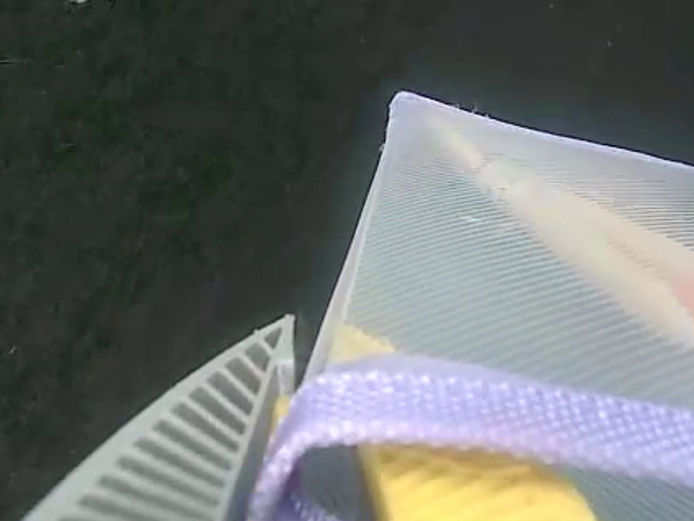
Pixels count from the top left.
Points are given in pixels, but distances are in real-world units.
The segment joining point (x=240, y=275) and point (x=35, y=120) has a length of 0.088 meters.
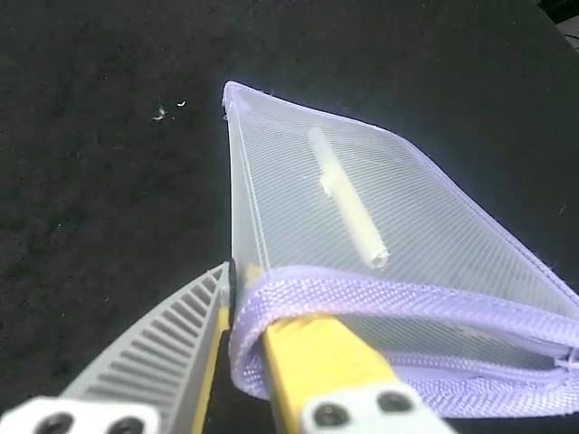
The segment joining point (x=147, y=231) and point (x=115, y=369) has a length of 0.193 meters.
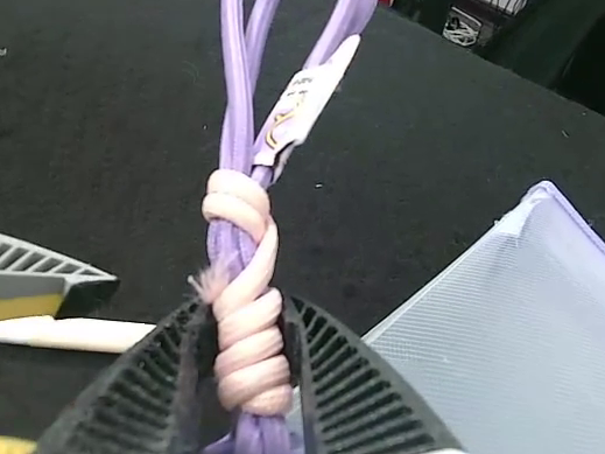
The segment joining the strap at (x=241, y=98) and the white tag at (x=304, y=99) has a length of 0.016 meters.
